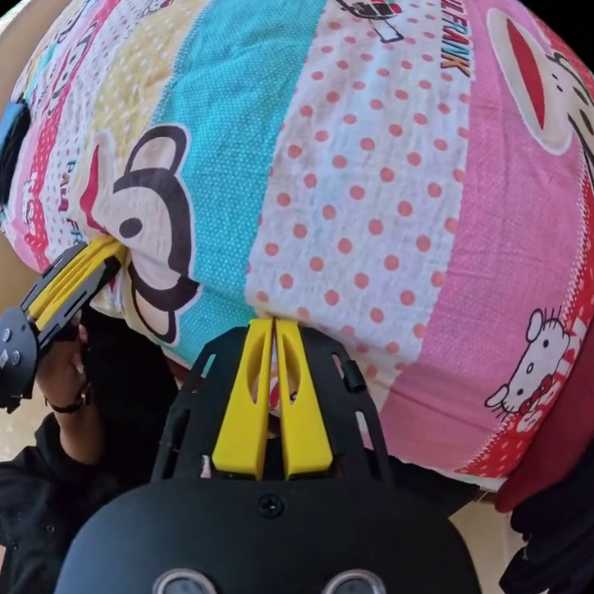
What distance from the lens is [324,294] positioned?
13.2 cm

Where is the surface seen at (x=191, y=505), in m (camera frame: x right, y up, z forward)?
(-0.023, -0.047, 0.034)

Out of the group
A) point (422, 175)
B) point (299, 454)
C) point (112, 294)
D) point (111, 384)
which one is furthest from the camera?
point (111, 384)

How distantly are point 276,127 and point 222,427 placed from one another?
0.156 meters

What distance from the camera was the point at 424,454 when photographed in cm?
15.0

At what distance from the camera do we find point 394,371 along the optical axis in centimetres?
13.0

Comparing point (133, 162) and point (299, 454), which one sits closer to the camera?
point (299, 454)

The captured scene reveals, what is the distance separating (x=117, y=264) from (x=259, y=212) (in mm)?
146

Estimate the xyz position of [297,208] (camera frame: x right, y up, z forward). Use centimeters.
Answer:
(0.1, 5.0, 12.8)

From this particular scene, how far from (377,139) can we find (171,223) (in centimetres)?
14.1

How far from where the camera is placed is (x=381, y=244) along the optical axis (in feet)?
0.397

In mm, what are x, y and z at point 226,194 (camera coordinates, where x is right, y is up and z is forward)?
(-42, 64, 132)

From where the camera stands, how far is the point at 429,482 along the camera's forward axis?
0.620ft

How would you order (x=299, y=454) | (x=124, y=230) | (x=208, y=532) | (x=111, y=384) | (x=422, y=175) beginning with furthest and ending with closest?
(x=111, y=384) > (x=124, y=230) > (x=422, y=175) > (x=299, y=454) > (x=208, y=532)

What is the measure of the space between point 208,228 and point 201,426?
119 millimetres

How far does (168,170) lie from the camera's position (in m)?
0.132

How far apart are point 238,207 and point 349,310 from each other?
90mm

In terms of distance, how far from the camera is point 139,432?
30.4 cm

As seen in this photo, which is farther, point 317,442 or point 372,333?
point 372,333

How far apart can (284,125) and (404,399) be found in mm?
186

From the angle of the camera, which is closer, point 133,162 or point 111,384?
point 133,162

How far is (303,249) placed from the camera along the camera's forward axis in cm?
13.1

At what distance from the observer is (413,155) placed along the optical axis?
110 millimetres
